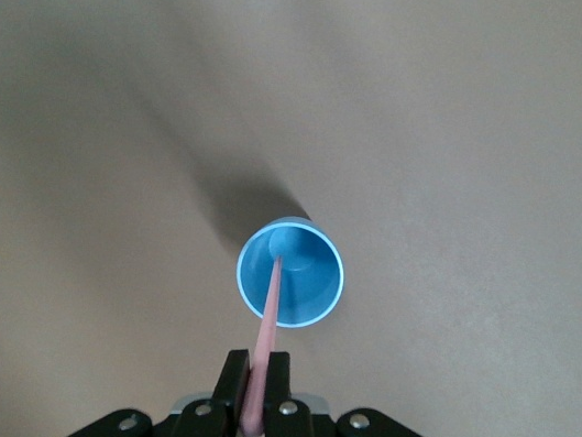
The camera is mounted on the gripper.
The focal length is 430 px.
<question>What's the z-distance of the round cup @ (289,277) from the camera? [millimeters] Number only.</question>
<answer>403</answer>
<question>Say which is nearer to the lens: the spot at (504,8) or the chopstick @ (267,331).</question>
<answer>chopstick @ (267,331)</answer>
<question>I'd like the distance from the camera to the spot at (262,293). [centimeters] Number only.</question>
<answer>34.5</answer>
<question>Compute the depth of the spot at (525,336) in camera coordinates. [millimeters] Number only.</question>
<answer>411</answer>
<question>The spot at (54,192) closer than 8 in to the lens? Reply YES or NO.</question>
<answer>NO</answer>
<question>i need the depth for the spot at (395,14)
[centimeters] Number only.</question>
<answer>37.4</answer>
